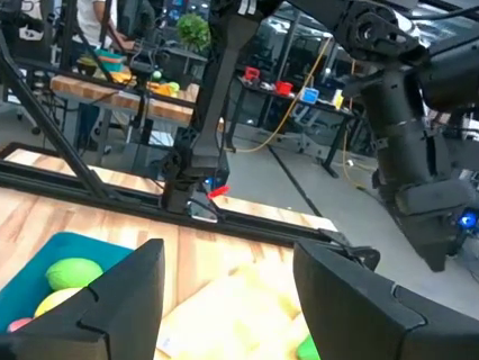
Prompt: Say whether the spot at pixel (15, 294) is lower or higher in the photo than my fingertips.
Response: lower

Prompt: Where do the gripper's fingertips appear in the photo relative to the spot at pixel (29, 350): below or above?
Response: above

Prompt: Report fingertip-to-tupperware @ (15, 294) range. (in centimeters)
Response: 34.2

